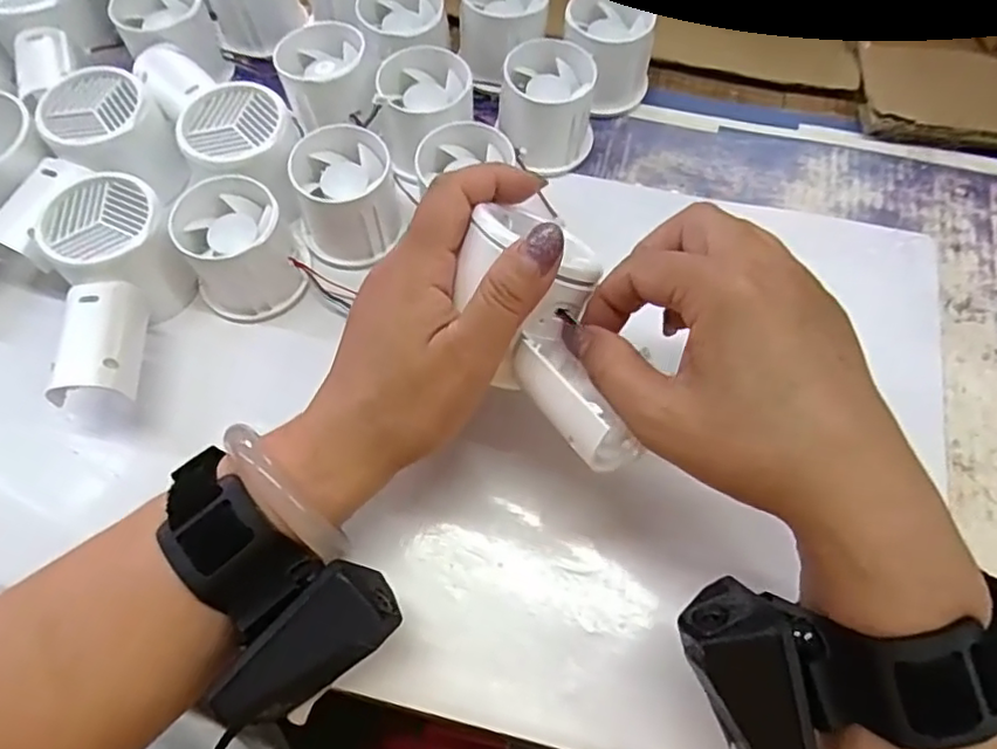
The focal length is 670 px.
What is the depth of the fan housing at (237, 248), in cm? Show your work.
Edge pixels: (201, 180), (273, 317)
True span ≈ 7.9 cm
Span in pixels = √((273 − 201)² + (317 − 180)²) = 155 px
Depth = focal length × true span ÷ span in pixels = 670 × 7.9 ÷ 155 = 34.1 cm
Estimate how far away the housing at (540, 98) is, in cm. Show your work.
Edge pixels: (546, 38), (546, 176)
True span ≈ 7.9 cm
Span in pixels = 176 − 38 = 138 px
Depth = focal length × true span ÷ span in pixels = 670 × 7.9 ÷ 138 = 38.4 cm
